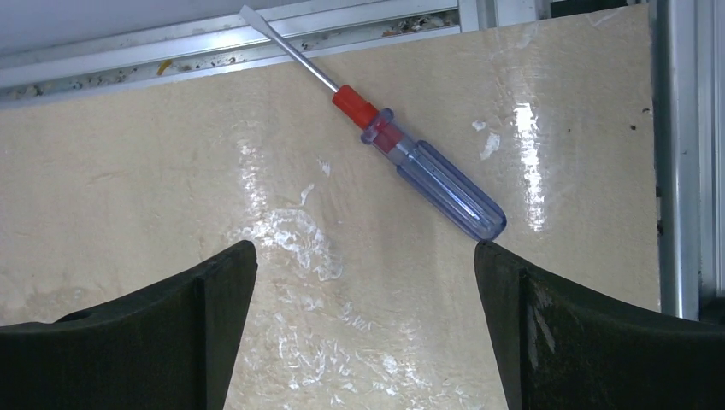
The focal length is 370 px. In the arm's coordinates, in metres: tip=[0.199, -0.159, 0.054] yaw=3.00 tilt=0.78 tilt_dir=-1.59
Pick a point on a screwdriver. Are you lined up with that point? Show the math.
Screwdriver: pixel (427, 170)
Spot straight below the gripper: (377, 228)
Error right in the image ≈ 0.025 m
Error up in the image ≈ 0.031 m
Image right, in the arm's axes = (cos(yaw), sin(yaw)) = (cos(3.00), sin(3.00)) = (-0.990, 0.141)
Image up, in the arm's axes = (-sin(yaw), cos(yaw)) = (-0.141, -0.990)
Move = error right × image right + error up × image up = 0.025 × (-0.990, 0.141) + 0.031 × (-0.141, -0.990) = (-0.029, -0.027) m
New position = tip + move = (0.199, -0.159) + (-0.029, -0.027) = (0.170, -0.186) m
Distance to move = √((-0.029)² + (-0.027)²) = 0.040 m
Lined up (within 0.02 m)? 0.040 ≥ 0.02, so no
